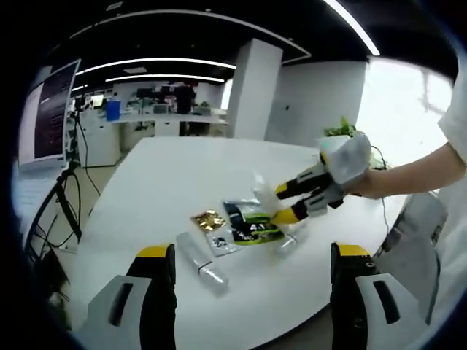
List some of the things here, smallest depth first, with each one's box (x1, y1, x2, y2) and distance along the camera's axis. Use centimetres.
- clear plastic bottle: [176, 233, 228, 294]; 18.6 cm
- black green snack bag: [223, 200, 284, 245]; 34.7 cm
- white cabinet: [155, 121, 180, 136]; 196.2 cm
- computer monitor: [153, 104, 169, 114]; 290.6 cm
- computer monitor: [192, 106, 212, 116]; 323.6 cm
- computer monitor: [136, 88, 153, 98]; 366.5 cm
- computer monitor: [161, 85, 171, 95]; 373.4 cm

